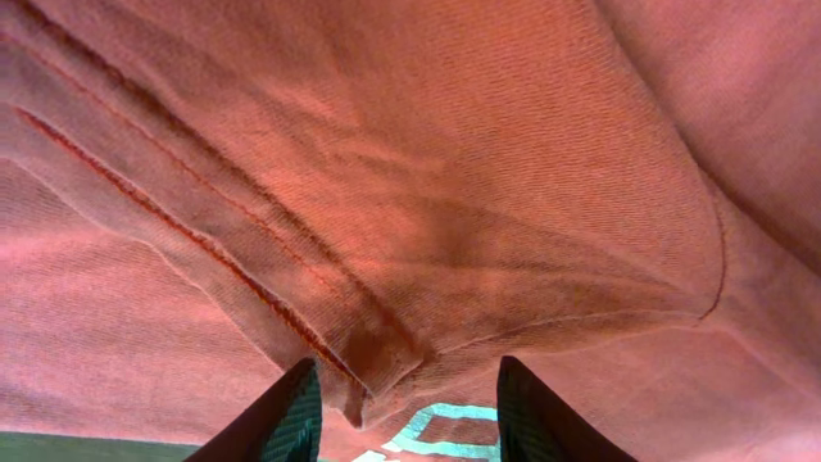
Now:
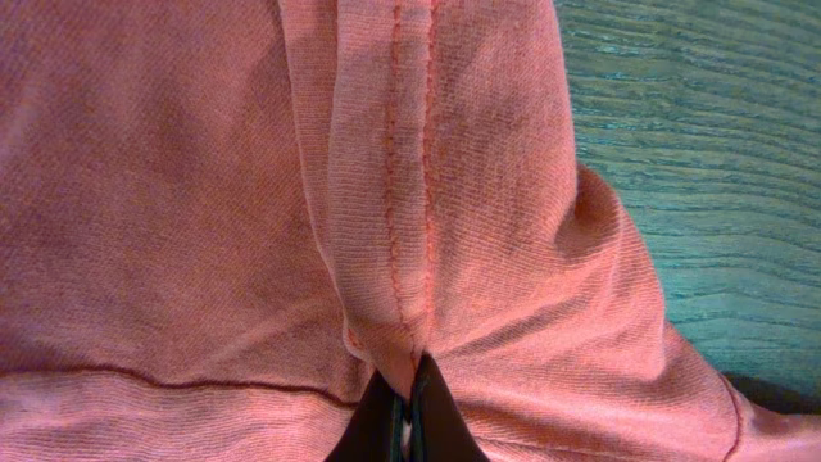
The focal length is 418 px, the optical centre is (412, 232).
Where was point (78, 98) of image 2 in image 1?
out of view
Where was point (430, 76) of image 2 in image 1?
out of view
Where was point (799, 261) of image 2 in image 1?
out of view
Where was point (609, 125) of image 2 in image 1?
out of view
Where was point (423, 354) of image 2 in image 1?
moved
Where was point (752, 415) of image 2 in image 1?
out of view
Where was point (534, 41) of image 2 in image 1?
out of view
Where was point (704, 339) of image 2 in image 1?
out of view
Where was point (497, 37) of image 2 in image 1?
out of view
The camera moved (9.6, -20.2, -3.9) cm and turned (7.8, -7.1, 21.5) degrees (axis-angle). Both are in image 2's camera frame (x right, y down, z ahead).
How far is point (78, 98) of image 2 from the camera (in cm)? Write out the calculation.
Same point in image 1: out of view, so can't triangulate
Depth by eye: about 7.3 cm
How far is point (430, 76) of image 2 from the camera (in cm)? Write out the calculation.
Same point in image 1: out of view, so can't triangulate
Depth by eye: about 7.9 cm
